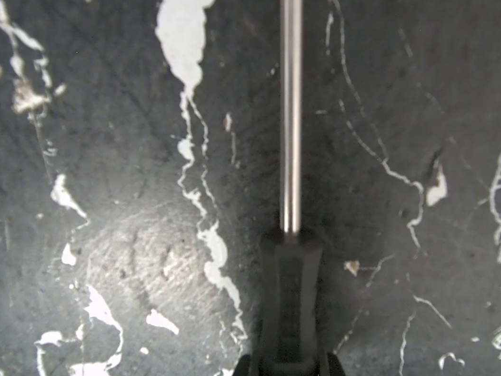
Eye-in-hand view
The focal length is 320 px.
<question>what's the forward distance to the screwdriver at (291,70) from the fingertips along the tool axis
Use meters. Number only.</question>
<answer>0.014</answer>
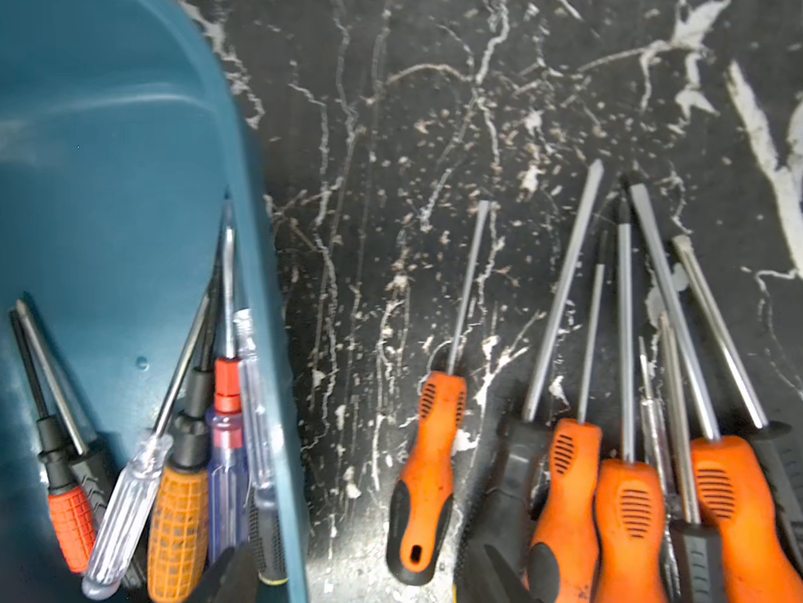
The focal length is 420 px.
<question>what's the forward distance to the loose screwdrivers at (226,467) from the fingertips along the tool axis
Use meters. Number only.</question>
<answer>0.076</answer>
